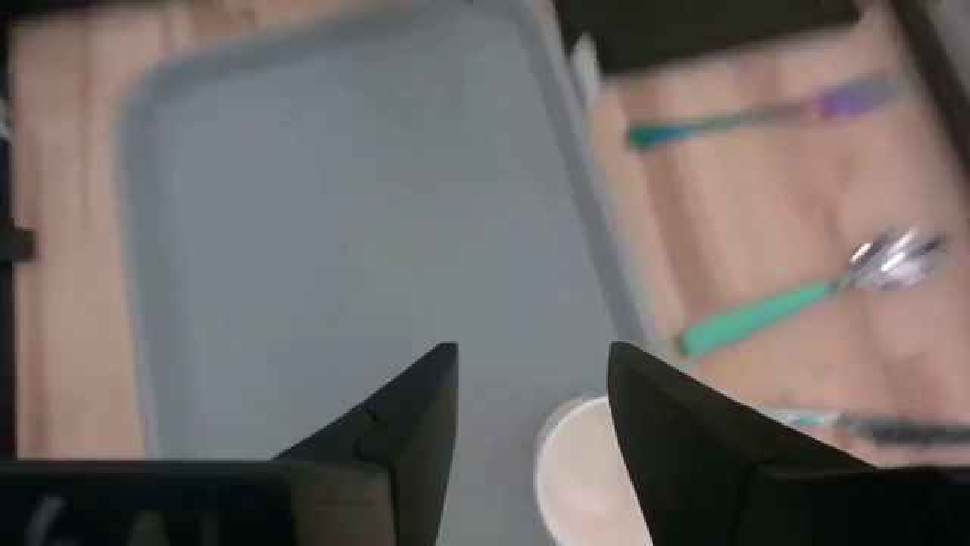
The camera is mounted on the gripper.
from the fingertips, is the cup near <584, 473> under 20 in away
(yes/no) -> Yes.
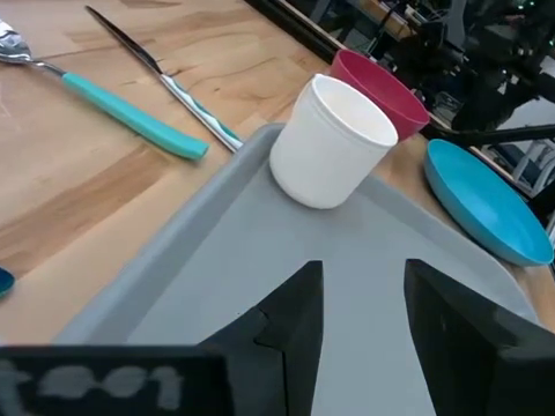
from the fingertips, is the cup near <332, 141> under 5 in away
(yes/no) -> No.
